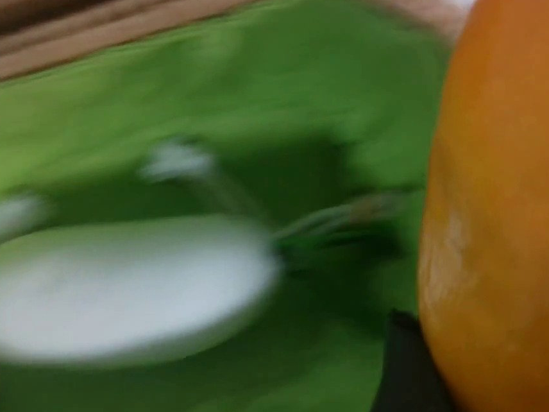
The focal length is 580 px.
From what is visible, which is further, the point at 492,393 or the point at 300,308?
the point at 300,308

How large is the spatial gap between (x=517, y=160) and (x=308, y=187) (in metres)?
0.210

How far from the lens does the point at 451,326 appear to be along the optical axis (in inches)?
3.36

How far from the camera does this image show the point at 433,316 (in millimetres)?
92

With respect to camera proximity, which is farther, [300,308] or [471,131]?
[300,308]

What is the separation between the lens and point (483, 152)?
2.85 inches

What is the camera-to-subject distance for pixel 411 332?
0.329ft

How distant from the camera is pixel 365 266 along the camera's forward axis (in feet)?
0.843

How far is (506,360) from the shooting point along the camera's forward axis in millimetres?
75

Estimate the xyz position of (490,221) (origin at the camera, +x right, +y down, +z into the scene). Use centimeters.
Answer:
(2.8, 0.2, 7.3)

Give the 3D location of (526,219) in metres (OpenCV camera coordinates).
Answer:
(0.030, 0.002, 0.068)

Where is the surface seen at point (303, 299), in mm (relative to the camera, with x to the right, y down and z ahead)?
(13, 42, 259)

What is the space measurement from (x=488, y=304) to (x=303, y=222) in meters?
0.193

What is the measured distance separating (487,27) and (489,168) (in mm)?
18

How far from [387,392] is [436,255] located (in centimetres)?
2.2

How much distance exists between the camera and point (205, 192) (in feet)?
0.919

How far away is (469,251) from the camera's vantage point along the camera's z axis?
0.078 metres

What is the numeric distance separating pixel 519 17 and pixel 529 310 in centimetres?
3.5

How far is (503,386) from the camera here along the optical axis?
78 mm

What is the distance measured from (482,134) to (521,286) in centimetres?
2.0
